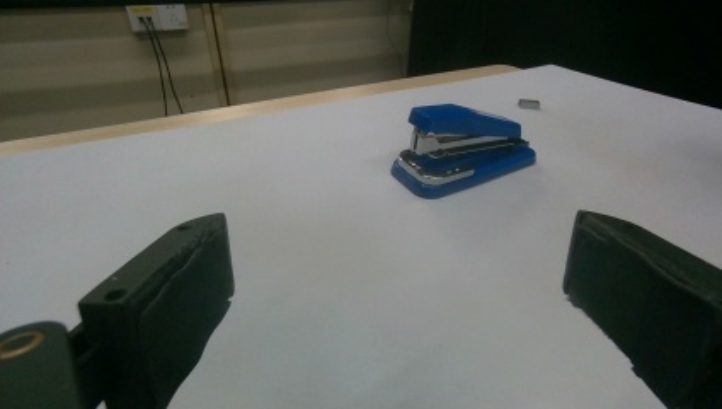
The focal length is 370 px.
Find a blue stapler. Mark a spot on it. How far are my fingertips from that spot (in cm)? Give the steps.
Where the fingertips would meet: pixel (392, 229), depth: about 11.4 cm
Blue stapler: pixel (470, 149), depth: about 30.9 cm
Forward = object depth - fingertip depth = 30.9 - 11.4 = 19.5 cm
Right of the fingertips: about 8.2 cm
Down from the fingertips: about -5.4 cm
Distance = sqrt(forward^2 + right^2 + down^2) = sqrt(19.5^2 + 8.2^2 + (-5.4)^2) = 21.8 cm
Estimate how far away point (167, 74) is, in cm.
126.4
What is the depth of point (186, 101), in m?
1.364
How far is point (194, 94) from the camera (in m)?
1.371
